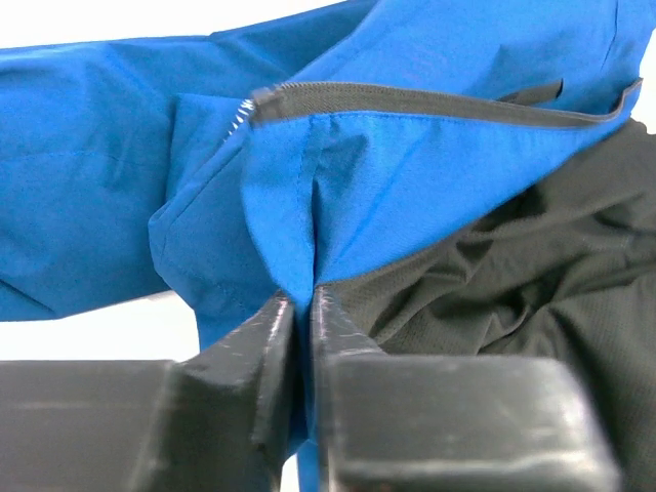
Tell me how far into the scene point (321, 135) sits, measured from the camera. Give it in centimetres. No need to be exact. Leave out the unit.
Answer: 12
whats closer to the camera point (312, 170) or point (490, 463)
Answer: point (490, 463)
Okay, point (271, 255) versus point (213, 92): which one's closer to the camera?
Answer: point (271, 255)
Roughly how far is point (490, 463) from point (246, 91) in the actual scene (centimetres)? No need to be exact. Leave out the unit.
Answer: 27
